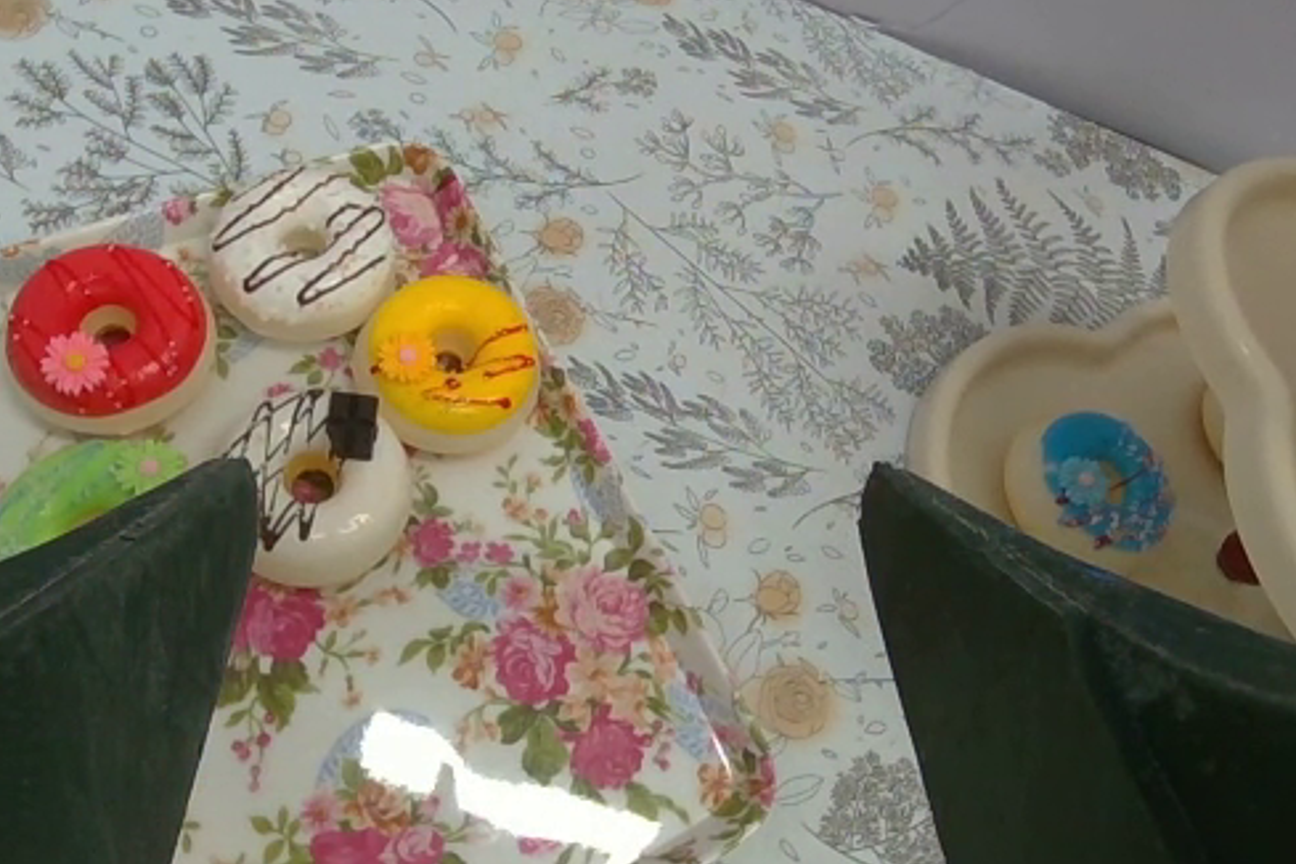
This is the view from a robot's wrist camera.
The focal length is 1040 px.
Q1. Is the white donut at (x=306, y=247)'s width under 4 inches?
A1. yes

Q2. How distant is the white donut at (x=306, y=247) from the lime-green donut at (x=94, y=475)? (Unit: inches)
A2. roughly 4.3 inches

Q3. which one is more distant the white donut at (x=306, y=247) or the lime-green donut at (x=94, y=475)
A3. the white donut

